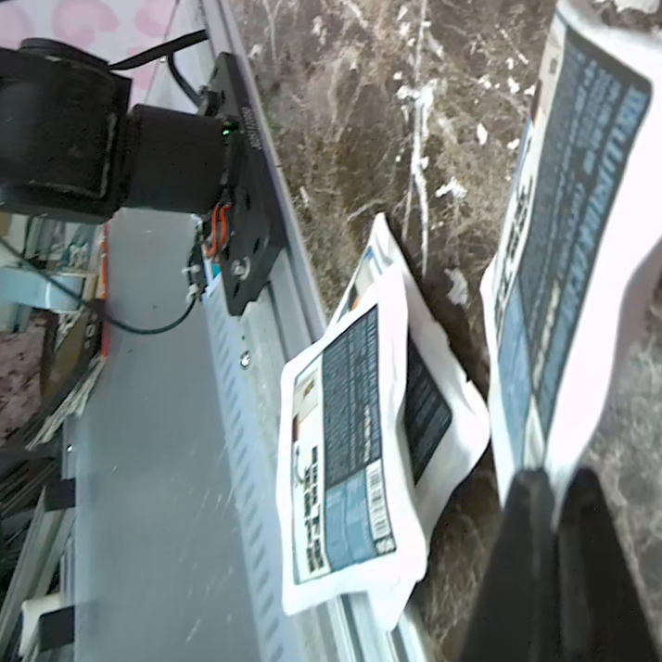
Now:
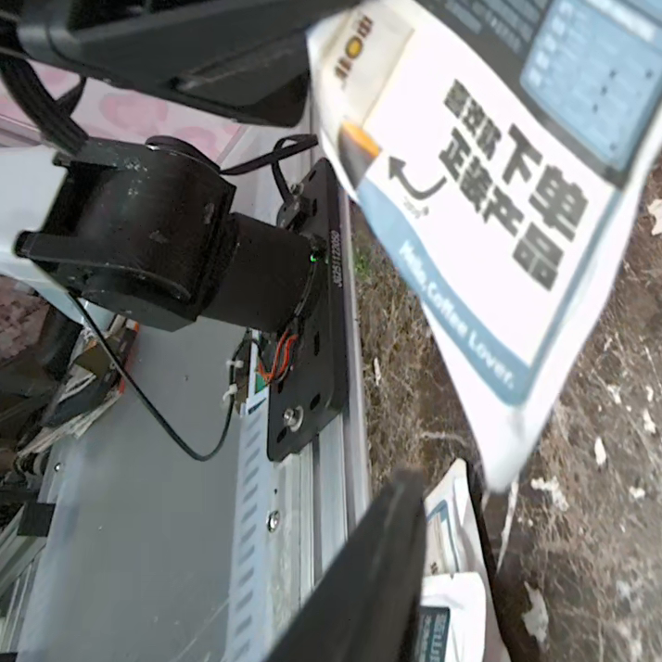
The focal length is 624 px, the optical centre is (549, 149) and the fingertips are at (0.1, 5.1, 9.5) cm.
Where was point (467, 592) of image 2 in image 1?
[388, 283]
